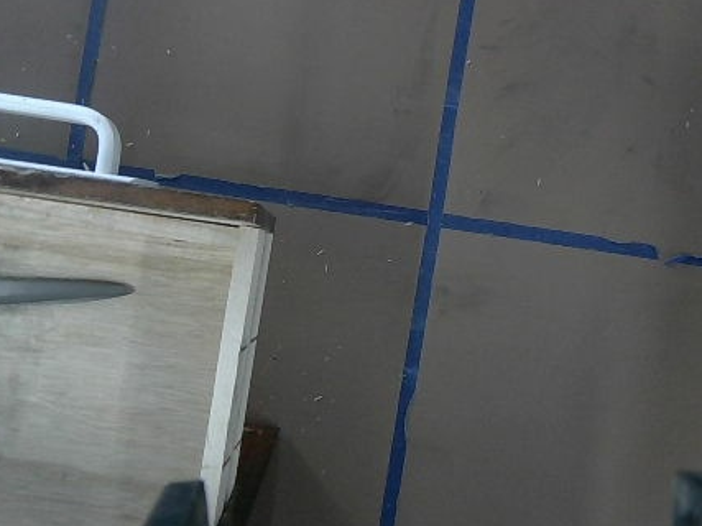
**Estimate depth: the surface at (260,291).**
0.392 meters.

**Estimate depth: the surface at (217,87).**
0.510 meters.

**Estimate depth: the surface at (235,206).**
0.330 meters.

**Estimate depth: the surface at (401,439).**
0.524 meters.

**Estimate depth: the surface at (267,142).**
0.512 meters.

